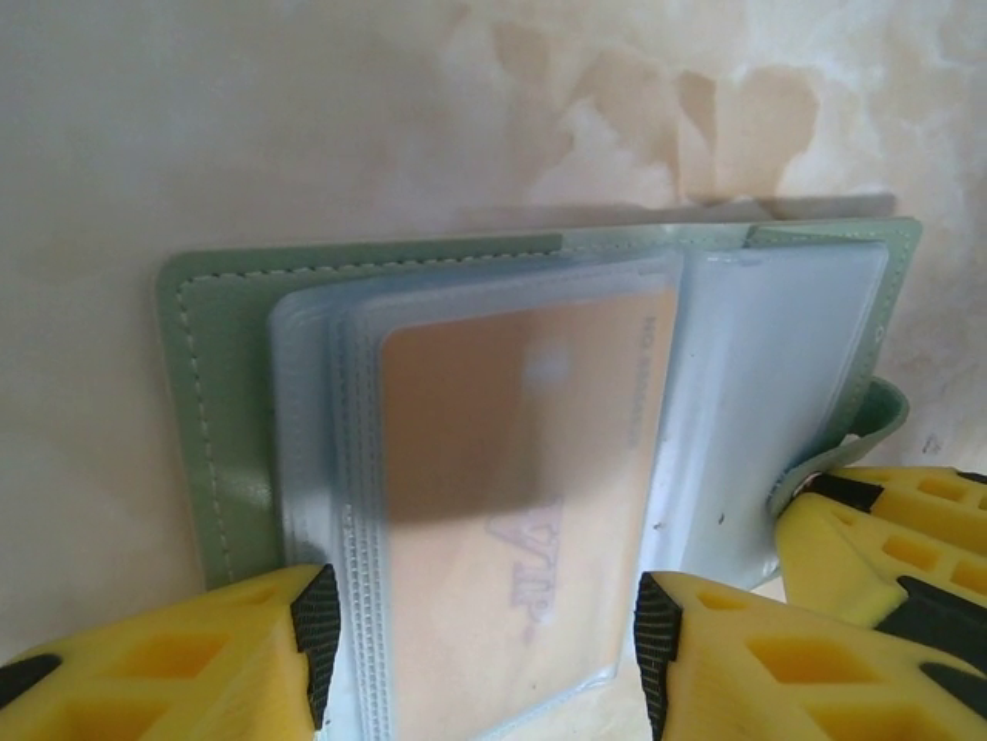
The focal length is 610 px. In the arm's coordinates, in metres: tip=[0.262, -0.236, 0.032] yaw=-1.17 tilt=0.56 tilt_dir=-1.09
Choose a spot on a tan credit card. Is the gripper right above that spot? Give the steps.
Tan credit card: pixel (509, 448)
Spot straight below the gripper: (457, 561)
Gap right in the image ≈ 0.009 m
Gap up in the image ≈ 0.019 m
Image right, in the arm's axes = (cos(yaw), sin(yaw)) = (cos(-1.17), sin(-1.17)) = (0.390, -0.921)
Image up, in the arm's axes = (-sin(yaw), cos(yaw)) = (0.921, 0.390)
Move = gap right · image right + gap up · image up = 0.009 · (0.390, -0.921) + 0.019 · (0.921, 0.390) = (0.021, -0.001) m
New position = tip + move = (0.262, -0.236) + (0.021, -0.001) = (0.283, -0.237) m
Distance to move = √(0.021² + (-0.001)²) = 0.021 m
Lined up (within 0.02 m)? 0.021 ≥ 0.02, so no
